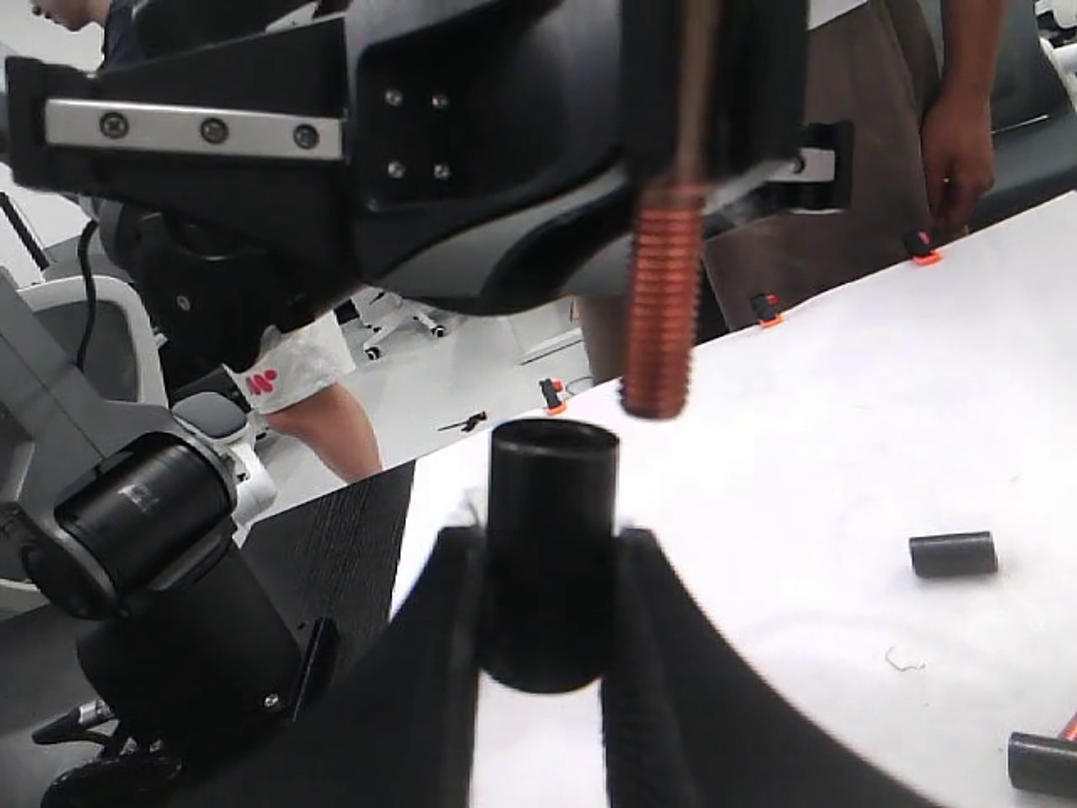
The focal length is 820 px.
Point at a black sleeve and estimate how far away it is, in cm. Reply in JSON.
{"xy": [551, 507], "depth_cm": 10.1}
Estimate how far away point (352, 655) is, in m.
0.494
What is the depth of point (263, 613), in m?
0.489
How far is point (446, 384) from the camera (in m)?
3.095
